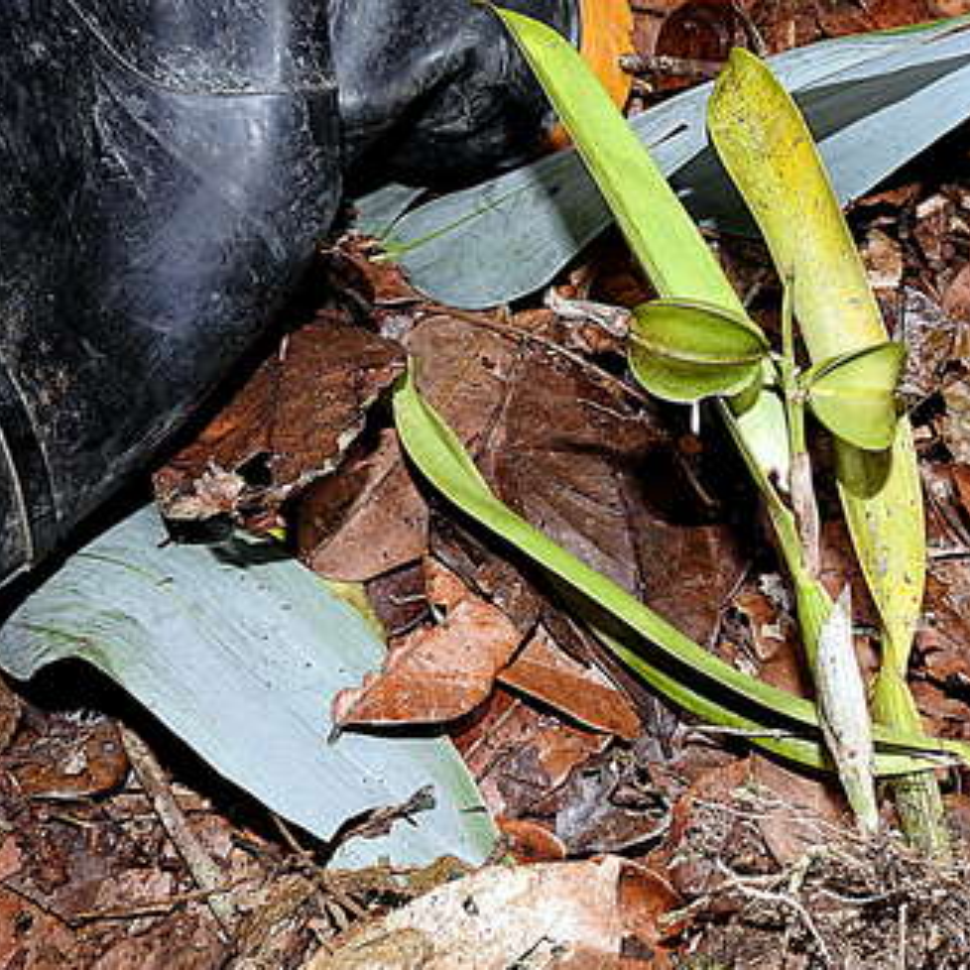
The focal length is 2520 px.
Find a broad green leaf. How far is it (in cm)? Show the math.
Position in the image: (858, 391)
Opposite edges: (745, 52), (935, 837)
Size in the image = sqrt((935 - 745)**2 + (837 - 52)**2) = 808 px
Real size ~ 19.5 cm
Distance = focal length * real size / size in the image = 2520 * 19.5 / 808 = 60.8 cm
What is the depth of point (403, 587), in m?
0.686
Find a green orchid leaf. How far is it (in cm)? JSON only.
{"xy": [667, 644], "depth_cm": 62.8}
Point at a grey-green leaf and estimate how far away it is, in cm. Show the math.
Position in the image: (248, 685)
Opposite edges: (69, 560), (492, 846)
Size in the image = sqrt((492 - 69)**2 + (846 - 560)**2) = 511 px
Real size ~ 13.1 cm
Distance = focal length * real size / size in the image = 2520 * 13.1 / 511 = 64.6 cm
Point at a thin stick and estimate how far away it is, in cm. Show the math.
Position in the image: (180, 828)
Opposite edges: (120, 724), (233, 929)
Size in the image = sqrt((233 - 120)**2 + (929 - 724)**2) = 234 px
Real size ~ 6.2 cm
Distance = focal length * real size / size in the image = 2520 * 6.2 / 234 = 66.8 cm
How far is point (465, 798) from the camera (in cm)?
65.3
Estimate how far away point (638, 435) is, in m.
0.697
